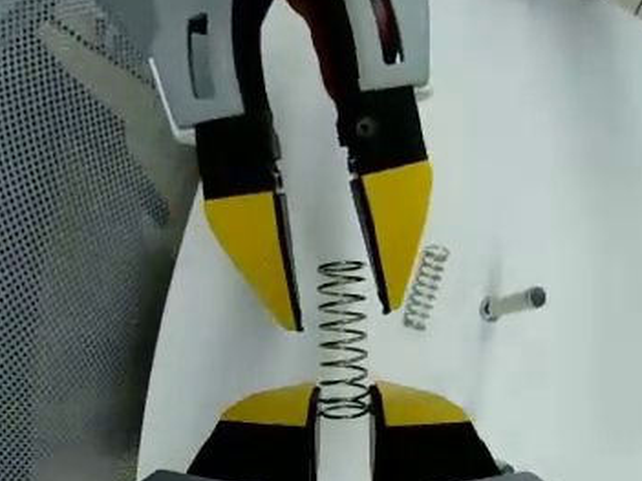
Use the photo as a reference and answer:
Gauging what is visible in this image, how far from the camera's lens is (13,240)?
153 millimetres

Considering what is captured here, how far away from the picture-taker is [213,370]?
0.216 metres

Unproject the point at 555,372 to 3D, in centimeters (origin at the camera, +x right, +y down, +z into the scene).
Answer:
(15.7, 9.1, 21.7)

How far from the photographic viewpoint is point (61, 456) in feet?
0.556

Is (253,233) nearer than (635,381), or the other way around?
(253,233)

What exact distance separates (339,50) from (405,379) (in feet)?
0.602

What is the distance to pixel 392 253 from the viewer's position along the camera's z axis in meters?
0.113

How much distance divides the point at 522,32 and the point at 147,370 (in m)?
0.447

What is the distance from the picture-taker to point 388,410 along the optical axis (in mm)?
94

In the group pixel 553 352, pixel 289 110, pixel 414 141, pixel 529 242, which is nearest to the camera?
pixel 414 141

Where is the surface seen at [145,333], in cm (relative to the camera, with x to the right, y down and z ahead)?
(-12.6, 6.8, 25.4)

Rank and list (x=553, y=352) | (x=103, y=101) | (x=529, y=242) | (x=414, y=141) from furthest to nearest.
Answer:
1. (x=529, y=242)
2. (x=553, y=352)
3. (x=103, y=101)
4. (x=414, y=141)

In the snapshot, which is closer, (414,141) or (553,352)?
(414,141)

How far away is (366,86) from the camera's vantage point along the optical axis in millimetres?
102

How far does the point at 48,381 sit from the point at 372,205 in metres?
0.204

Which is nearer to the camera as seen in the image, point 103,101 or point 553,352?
point 103,101

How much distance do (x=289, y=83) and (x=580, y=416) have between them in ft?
1.068

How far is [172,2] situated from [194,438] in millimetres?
221

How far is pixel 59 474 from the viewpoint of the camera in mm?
164

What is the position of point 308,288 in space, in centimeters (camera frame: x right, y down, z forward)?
(-0.8, 2.9, 23.2)

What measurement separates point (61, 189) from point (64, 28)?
0.091 meters

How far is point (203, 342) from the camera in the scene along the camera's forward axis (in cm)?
22.1

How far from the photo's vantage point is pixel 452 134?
26.5 cm
